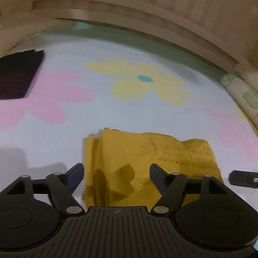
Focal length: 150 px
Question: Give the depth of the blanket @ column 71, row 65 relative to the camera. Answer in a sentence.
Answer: I'd say 36.3 cm.

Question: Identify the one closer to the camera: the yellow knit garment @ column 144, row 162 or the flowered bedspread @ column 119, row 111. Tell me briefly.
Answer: The yellow knit garment, I think.

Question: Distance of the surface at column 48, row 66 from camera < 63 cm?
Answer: yep

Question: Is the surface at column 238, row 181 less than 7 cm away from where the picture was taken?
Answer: nope

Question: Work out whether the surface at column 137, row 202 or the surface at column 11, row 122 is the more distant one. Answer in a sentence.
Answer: The surface at column 11, row 122 sits farther back.

